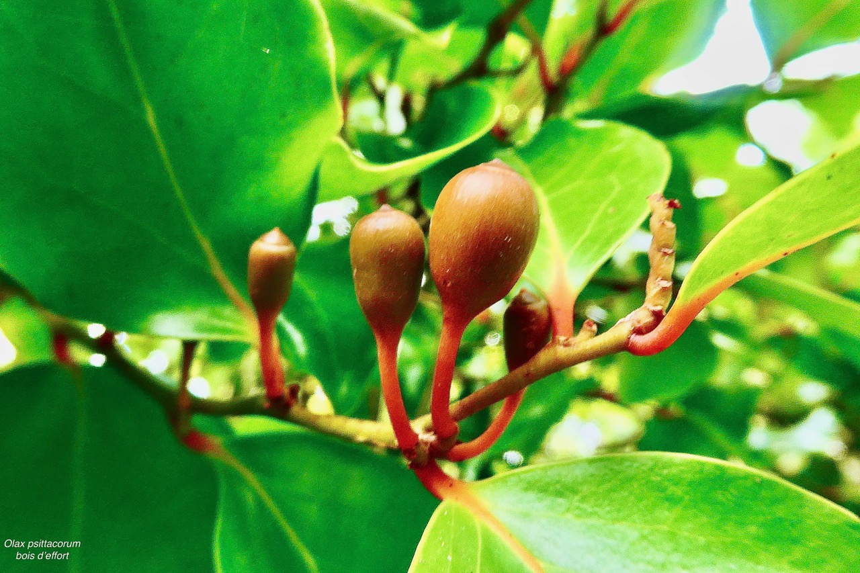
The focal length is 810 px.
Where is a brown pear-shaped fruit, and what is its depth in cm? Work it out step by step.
Position in the image: (482, 238)
Edge pixels: (457, 321), (502, 162)
Span in the image = √((502 - 457)² + (321 - 162)²) = 165 px
Actual span ≈ 1.4 cm
Distance = focal length × actual span / span in the image = 810 × 1.4 / 165 = 6.9 cm
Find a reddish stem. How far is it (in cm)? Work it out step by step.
Position in the image: (395, 394)
Edge pixels: (383, 336), (408, 458)
Span in the image = √((408 - 383)² + (458 - 336)²) = 125 px
Actual span ≈ 1.2 cm
Distance = focal length × actual span / span in the image = 810 × 1.2 / 125 = 7.8 cm
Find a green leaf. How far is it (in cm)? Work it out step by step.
Position in the image: (316, 507)
Edge pixels: (220, 502), (430, 514)
Span in the image = √((430 - 220)² + (514 - 502)²) = 210 px
Actual span ≈ 2.5 cm
Distance = focal length × actual span / span in the image = 810 × 2.5 / 210 = 9.6 cm
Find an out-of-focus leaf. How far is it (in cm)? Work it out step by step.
Position in the image: (586, 193)
Edge pixels: (545, 290), (616, 125)
Span in the image = √((616 - 545)² + (290 - 125)²) = 180 px
Actual span ≈ 2.3 cm
Distance = focal length × actual span / span in the image = 810 × 2.3 / 180 = 10.3 cm
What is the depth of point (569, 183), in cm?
10.6
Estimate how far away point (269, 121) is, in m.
0.08
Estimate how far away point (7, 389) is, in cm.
9.5
